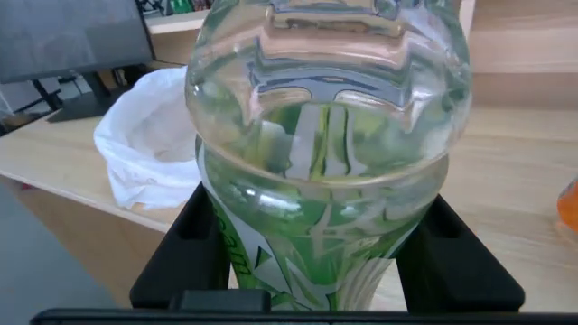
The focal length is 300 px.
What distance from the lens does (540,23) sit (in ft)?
1.488

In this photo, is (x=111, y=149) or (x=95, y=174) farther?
(x=95, y=174)

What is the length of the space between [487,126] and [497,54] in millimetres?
180

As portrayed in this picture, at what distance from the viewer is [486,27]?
1.597 feet

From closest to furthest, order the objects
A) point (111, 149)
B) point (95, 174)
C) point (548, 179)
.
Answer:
1. point (548, 179)
2. point (111, 149)
3. point (95, 174)

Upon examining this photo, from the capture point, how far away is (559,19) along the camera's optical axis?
44.1 cm

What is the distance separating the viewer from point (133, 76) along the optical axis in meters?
0.946

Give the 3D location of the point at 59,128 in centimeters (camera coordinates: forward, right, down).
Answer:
(79.8, -62.7, -9.1)

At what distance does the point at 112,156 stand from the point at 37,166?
1.099 ft

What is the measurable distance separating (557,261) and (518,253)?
0.091 feet

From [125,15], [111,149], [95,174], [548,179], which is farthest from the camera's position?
[125,15]

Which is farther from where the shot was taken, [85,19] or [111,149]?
[85,19]

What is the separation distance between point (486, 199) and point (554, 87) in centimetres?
28.3

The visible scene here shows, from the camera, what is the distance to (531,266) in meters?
0.261

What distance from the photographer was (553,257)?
0.263 meters

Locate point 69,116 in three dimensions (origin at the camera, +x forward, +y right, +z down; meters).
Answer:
(0.834, -0.624, -0.129)

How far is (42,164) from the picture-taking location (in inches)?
25.04

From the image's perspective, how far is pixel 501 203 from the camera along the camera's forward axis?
316mm

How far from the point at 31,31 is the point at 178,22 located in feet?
1.380

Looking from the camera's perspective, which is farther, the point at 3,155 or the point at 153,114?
the point at 3,155

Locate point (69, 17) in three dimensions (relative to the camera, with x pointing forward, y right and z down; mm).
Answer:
(747, -562, -372)

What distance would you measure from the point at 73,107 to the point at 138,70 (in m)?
0.219

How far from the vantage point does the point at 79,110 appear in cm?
84.5
